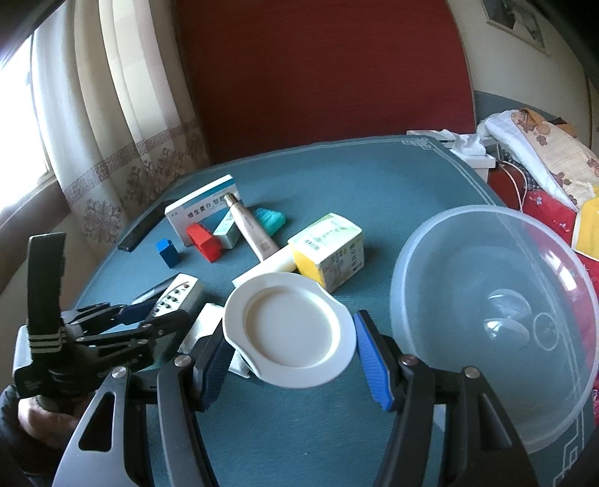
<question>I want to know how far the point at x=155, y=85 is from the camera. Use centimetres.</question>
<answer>About 60.7 centimetres.</answer>
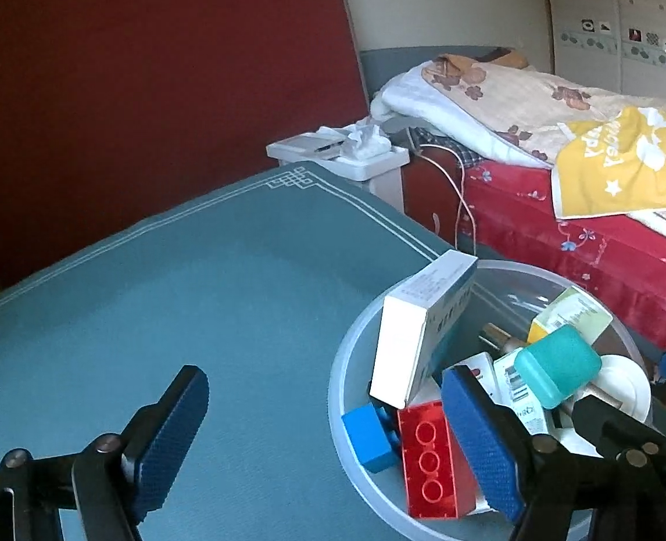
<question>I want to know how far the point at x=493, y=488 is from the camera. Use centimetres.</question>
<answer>About 6.9 centimetres.</answer>
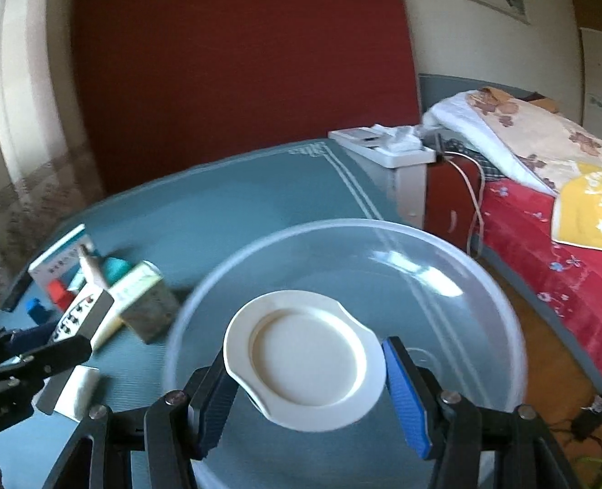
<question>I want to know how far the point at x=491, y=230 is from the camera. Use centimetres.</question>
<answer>About 105.2 centimetres.</answer>
